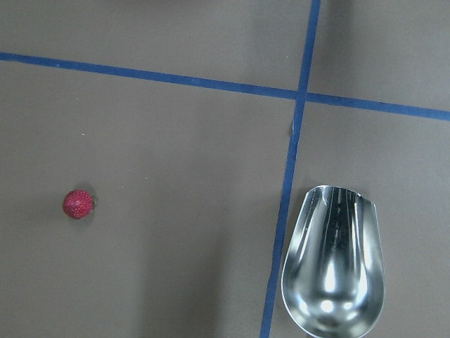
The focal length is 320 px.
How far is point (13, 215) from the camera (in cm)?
37.7
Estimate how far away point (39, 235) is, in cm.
37.3
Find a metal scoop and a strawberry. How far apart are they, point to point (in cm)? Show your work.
Metal scoop: pixel (333, 274), depth ~ 33.0 cm
Strawberry: pixel (79, 202), depth ~ 34.8 cm
Offset across the image ~ 27.6 cm
Depth offset = 34.8 - 33.0 = 1.8 cm
Distance = sqrt(offset across the image**2 + depth offset**2) = sqrt(27.6**2 + 1.8**2) = 27.7 cm
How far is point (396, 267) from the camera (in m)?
0.341
